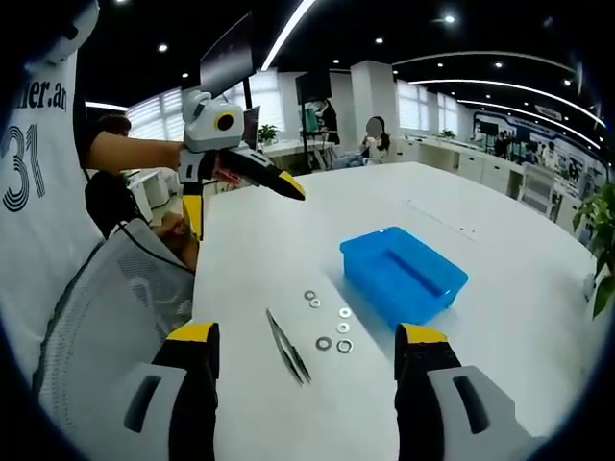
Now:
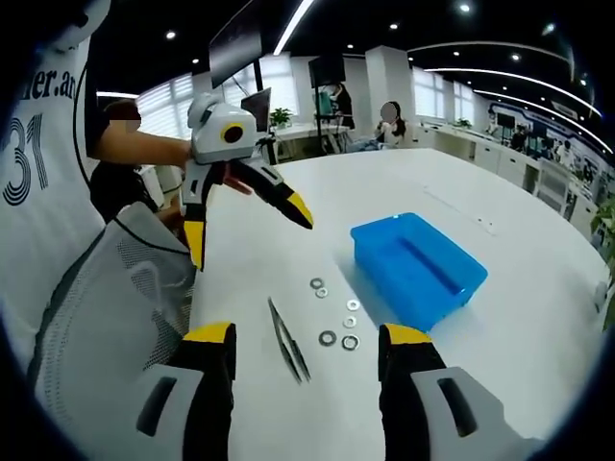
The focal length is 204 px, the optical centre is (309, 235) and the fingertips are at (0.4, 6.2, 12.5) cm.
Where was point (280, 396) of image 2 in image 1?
[283, 397]
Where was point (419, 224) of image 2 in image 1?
[403, 236]
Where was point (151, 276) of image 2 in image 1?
[148, 289]
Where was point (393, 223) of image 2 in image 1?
[379, 237]
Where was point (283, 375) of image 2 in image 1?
[285, 378]
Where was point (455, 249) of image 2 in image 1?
[437, 257]
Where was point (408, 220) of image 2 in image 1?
[393, 233]
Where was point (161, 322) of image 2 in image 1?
[162, 333]
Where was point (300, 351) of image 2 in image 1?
[299, 355]
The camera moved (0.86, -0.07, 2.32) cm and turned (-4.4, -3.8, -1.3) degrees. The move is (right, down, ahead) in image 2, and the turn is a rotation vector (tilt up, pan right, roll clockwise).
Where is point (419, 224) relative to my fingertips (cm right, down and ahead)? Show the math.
Same point in image 1: (403, 236)
Lens distortion: small
Without the rotation = (403, 236) rotated by (4.4, 3.8, 1.3) degrees = (420, 222)
Parallax in y = 222 - 224 = -2 px, too small to triangulate
Estimated depth: about 28.7 cm
Right of the camera: about 17.2 cm
Down from the camera: about -1.7 cm
From the fingertips = (right, down, depth) - fingertips = (17.2, -1.7, 28.7) - (0.4, 6.2, 12.5) = (16.8, -7.9, 16.2) cm
Between the fingers? no
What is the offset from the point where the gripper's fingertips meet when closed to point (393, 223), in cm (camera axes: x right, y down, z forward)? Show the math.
Same point in image 1: (379, 237)
Lens distortion: small
Without the rotation = (379, 237) rotated by (4.4, 3.8, 1.3) degrees = (395, 223)
Parallax in x = 395 - 393 = 2 px, too small to triangulate
Estimated depth: about 29.7 cm
Right of the camera: about 13.0 cm
Down from the camera: about -1.8 cm
From the fingertips = (right, down, depth) - fingertips = (13.0, -1.8, 29.7) - (0.4, 6.2, 12.5) = (12.6, -8.0, 17.2) cm
Between the fingers? no
